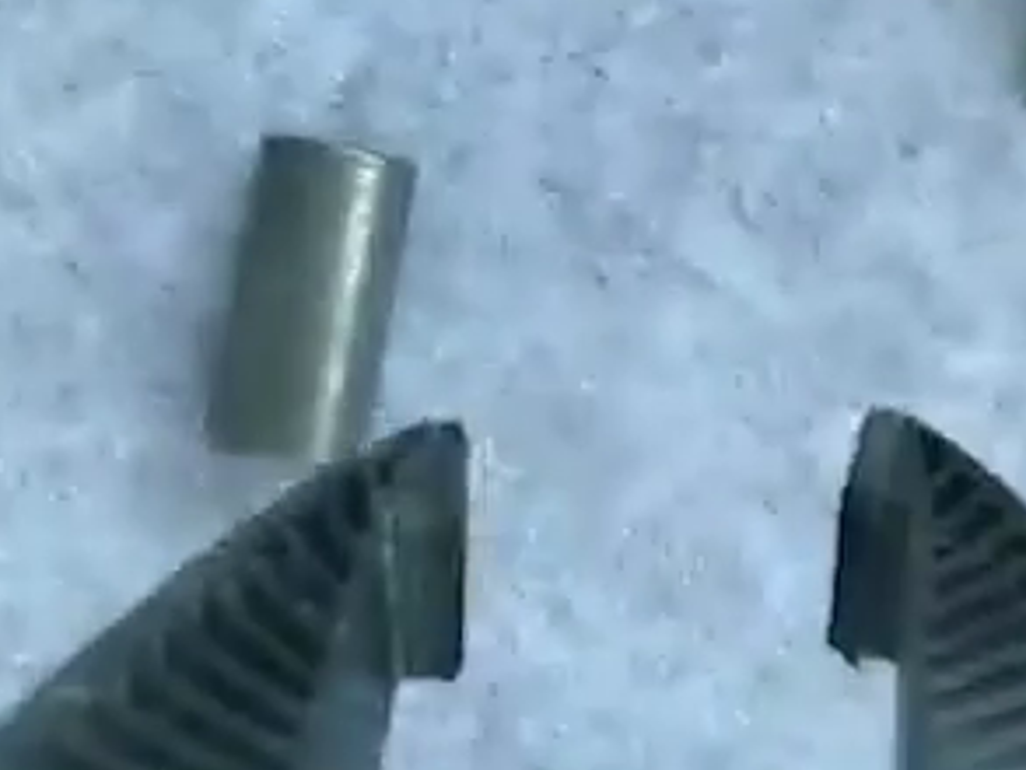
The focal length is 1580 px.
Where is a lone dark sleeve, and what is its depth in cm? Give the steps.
Location: (309, 292)
Endpoints: (278, 455), (338, 142)
Span in the image = √((338 − 278)² + (455 − 142)²) = 319 px
Actual span ≈ 3.6 cm
Distance = focal length × actual span ÷ span in the image = 1580 × 3.6 ÷ 319 = 17.8 cm
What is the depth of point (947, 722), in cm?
9.1
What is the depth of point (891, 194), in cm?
18.5
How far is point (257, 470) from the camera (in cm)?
18.6
